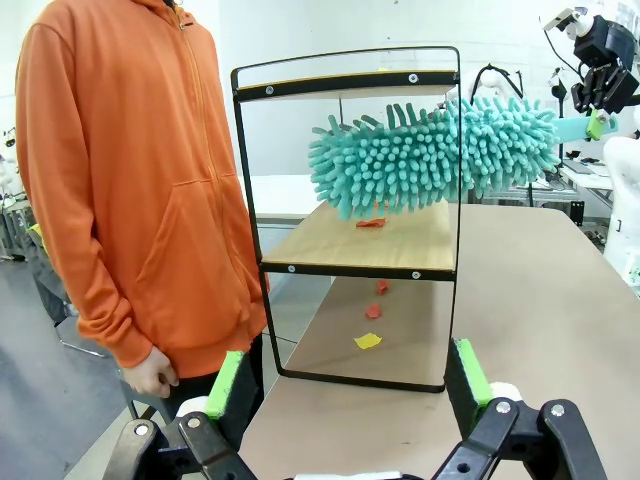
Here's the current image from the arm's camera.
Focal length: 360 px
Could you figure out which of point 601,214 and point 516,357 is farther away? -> It's point 601,214.
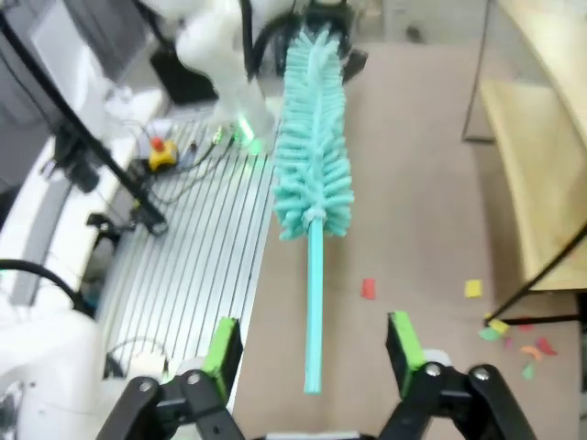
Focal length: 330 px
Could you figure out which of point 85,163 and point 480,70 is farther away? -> It's point 85,163.
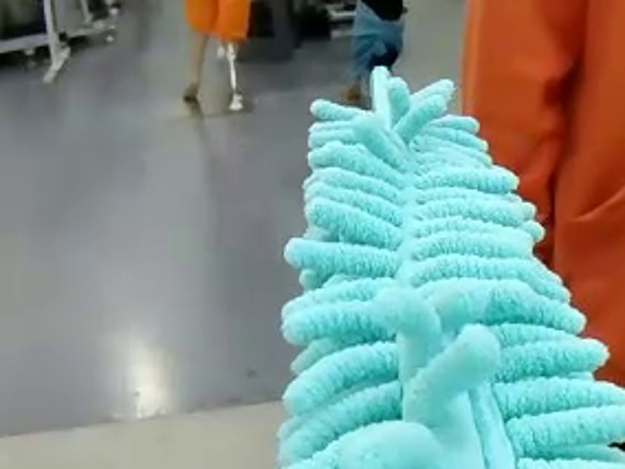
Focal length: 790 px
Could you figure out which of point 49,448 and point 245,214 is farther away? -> It's point 245,214.
